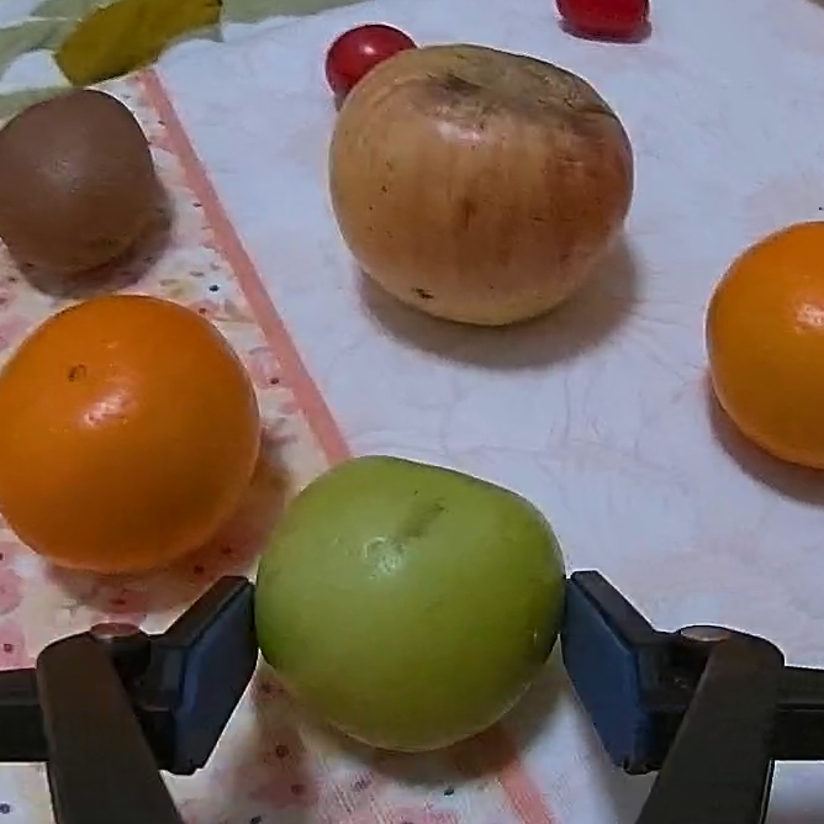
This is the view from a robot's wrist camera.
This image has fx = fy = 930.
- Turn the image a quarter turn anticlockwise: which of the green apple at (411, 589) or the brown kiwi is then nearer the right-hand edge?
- the green apple
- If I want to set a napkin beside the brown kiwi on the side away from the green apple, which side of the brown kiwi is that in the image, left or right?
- left
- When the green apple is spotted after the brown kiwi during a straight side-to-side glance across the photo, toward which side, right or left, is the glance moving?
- right
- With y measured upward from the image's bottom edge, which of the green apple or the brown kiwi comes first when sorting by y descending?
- the brown kiwi
